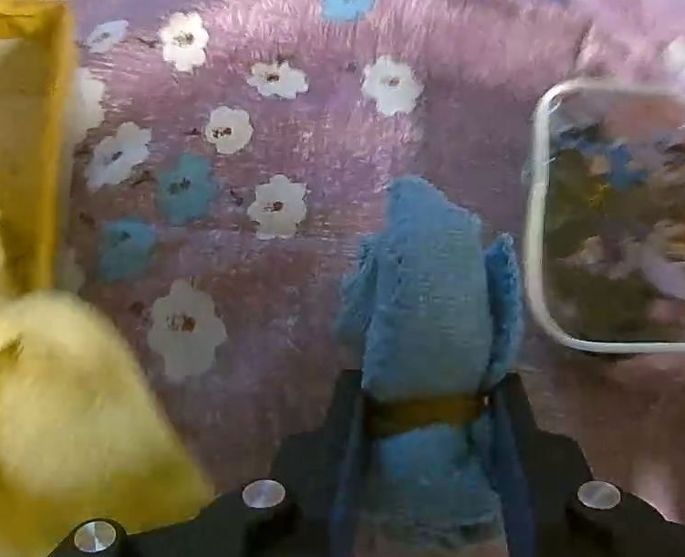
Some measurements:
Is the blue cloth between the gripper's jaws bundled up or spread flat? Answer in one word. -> Bundled
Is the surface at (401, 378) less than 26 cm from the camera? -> yes
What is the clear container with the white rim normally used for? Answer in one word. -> Storage
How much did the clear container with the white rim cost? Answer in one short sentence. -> I can't tell its price from the photo.
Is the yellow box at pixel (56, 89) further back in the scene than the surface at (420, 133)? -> no
